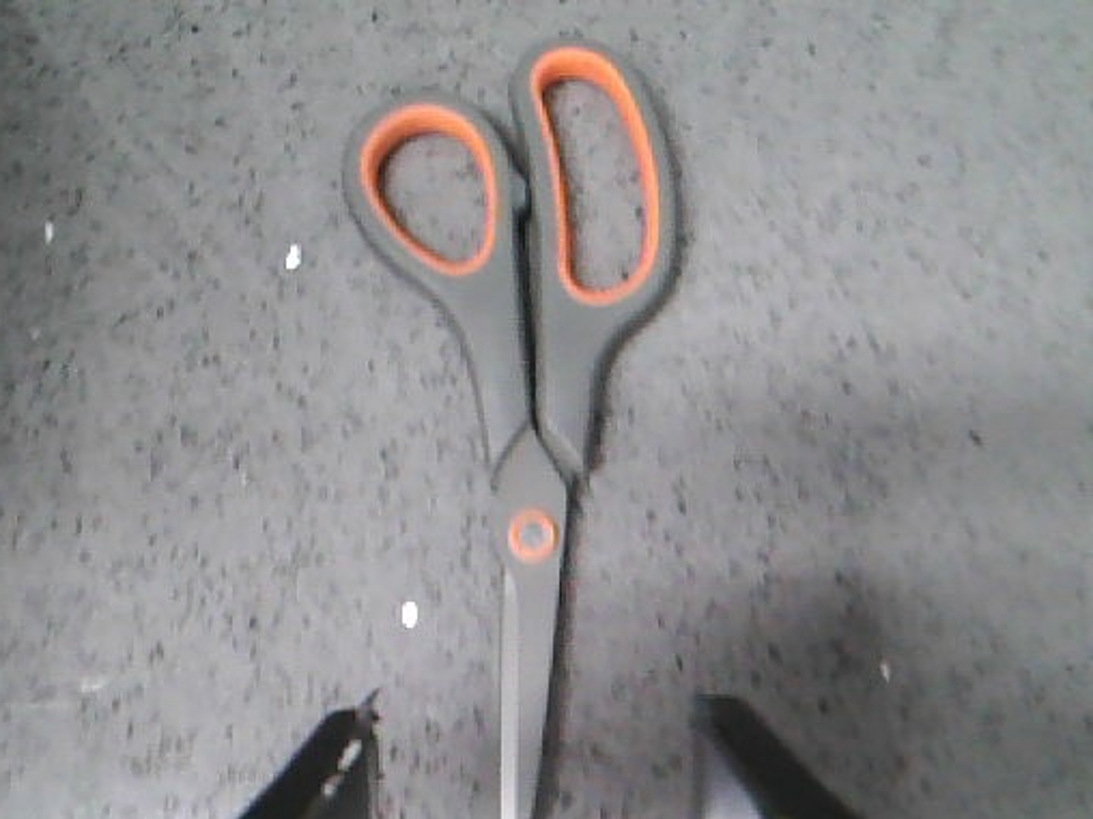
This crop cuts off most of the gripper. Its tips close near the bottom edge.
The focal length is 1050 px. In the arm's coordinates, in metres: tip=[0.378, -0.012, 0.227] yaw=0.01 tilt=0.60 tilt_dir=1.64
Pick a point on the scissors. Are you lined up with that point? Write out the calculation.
Scissors: at (541, 334)
Going straight down, the gripper lands at: (560, 762)
Offset right in the picture ≈ -0.001 m
Offset up in the picture ≈ 0.095 m
Picture right, in the arm's axes = (cos(yaw), sin(yaw)) = (cos(0.01), sin(0.01)) = (1.000, 0.010)
Picture up, in the arm's axes = (-sin(yaw), cos(yaw)) = (-0.010, 1.000)
Move = offset right * picture right + offset up * picture up = -0.001 * (1.000, 0.010) + 0.095 * (-0.010, 1.000) = (-0.002, 0.095) m
Goal = tip + move = (0.378, -0.012) + (-0.002, 0.095) = (0.376, 0.083) m
Length of the move = sqrt((-0.002)^2 + 0.095^2) = 0.095 m
Lined up (within 0.02 m)? 0.095 >= 0.02, so no
